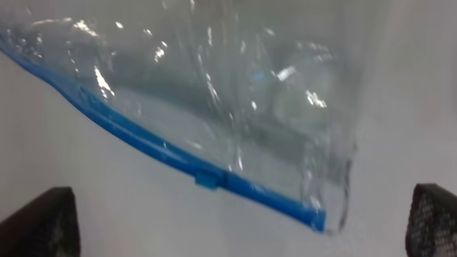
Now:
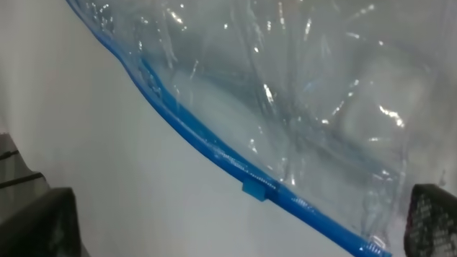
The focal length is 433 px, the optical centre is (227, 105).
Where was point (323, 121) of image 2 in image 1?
[260, 111]
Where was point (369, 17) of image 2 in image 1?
[286, 21]
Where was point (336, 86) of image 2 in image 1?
[265, 80]
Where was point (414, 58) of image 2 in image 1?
[325, 50]
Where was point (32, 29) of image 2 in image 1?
out of view
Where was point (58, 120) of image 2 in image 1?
out of view
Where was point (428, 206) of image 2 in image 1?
on the gripper
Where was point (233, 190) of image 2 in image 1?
[179, 188]
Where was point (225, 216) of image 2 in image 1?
[173, 215]
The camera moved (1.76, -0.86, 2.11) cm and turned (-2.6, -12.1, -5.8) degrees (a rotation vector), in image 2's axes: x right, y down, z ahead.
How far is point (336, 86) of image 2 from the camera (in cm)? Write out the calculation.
Same point in image 1: (265, 80)
Lens distortion: small
With the camera's turn undone = (265, 80) rotated by (2.6, 12.1, 5.8) degrees = (364, 68)
Disparity in x = 364 - 336 = 28 px
Pixels from centre = 364 - 227 = 137 px
Depth = (focal length × move right - pixels from centre × move ahead) / disparity = (433 × 1.76 - 137 × 2.11) / 28 = (762.08 - 289.07) / 28 = 473.01 / 28 = 16.9 cm
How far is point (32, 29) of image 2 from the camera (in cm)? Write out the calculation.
Same point in image 1: out of view, so can't triangulate
Estimated depth ≈ 45.2 cm
